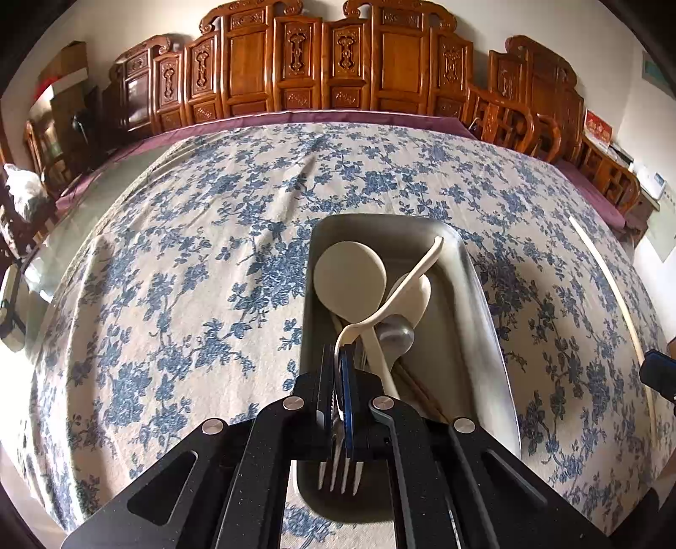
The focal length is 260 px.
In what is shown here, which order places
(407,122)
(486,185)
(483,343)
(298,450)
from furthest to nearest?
(407,122) > (486,185) > (483,343) > (298,450)

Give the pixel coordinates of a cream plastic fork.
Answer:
(406, 287)

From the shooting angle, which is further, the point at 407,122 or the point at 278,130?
the point at 407,122

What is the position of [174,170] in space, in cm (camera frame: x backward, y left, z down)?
(-39.8, 31.9, -23.0)

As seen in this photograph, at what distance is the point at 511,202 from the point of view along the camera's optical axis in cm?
33.6

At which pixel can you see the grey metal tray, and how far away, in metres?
[482,305], 0.159 metres

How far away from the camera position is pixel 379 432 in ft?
0.23

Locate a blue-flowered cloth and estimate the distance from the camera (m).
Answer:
[190, 275], 0.238 m

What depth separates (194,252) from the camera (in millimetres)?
258

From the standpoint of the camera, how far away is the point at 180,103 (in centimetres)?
91.2

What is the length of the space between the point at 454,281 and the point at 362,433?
0.569ft

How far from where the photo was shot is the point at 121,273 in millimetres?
241

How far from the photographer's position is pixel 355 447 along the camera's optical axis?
6.5 centimetres

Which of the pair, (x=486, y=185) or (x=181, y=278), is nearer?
(x=181, y=278)

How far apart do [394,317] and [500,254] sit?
0.17m

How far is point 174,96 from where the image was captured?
0.88 m

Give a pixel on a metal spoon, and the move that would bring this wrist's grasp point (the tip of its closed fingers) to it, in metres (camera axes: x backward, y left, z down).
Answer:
[395,334], offset (-0.056, -0.043, 0.000)

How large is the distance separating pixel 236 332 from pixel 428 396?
6.23 inches

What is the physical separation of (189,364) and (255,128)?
1.760ft

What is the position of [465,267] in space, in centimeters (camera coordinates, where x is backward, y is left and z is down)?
(-18.5, -9.9, -1.6)

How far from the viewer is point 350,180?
0.34 m

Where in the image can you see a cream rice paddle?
(351, 275)
